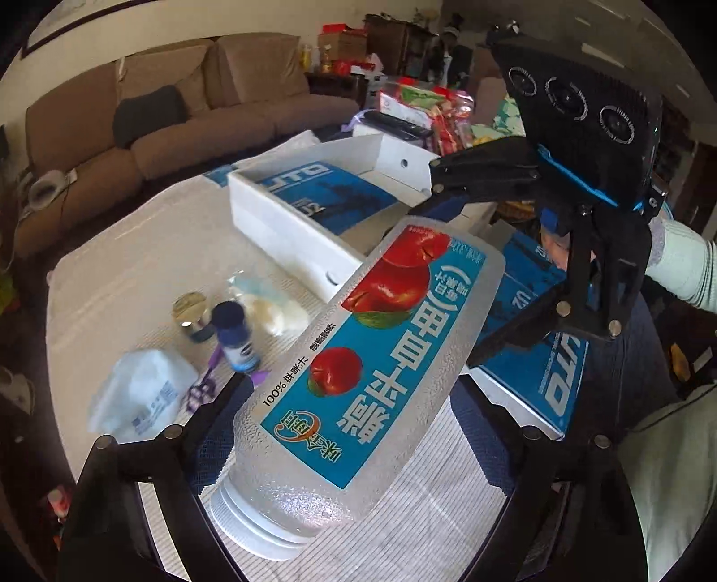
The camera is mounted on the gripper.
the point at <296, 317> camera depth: 28.9 cm
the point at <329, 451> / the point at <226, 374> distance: 22.8 cm
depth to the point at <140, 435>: 19.9 cm
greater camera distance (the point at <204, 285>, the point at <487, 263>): the point at <204, 285>
